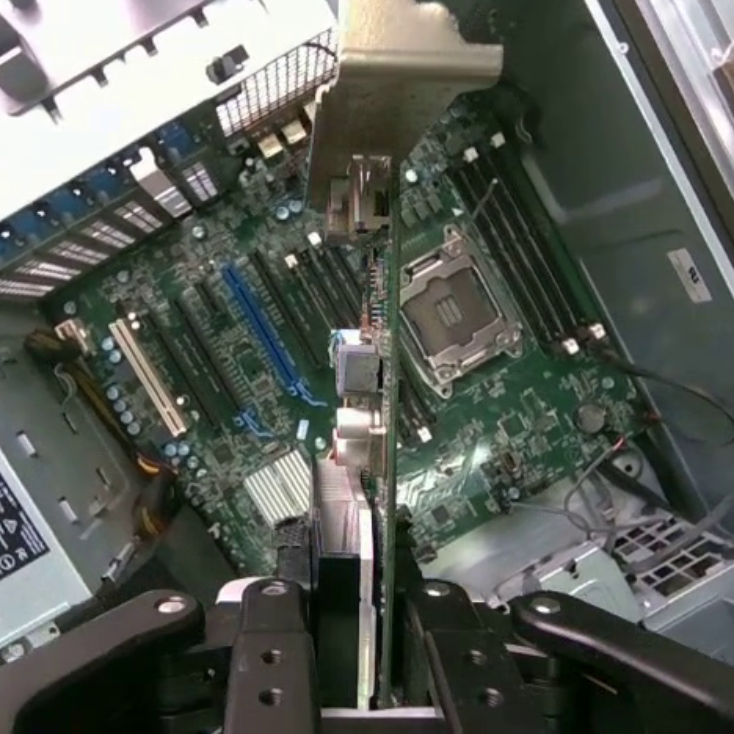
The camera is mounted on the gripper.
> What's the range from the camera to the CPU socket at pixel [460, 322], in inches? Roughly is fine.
17 in
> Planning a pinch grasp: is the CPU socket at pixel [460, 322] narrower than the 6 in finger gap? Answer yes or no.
yes
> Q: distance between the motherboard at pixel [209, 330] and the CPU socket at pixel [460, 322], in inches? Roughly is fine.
7 in
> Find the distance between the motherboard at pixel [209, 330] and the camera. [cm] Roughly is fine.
42 cm
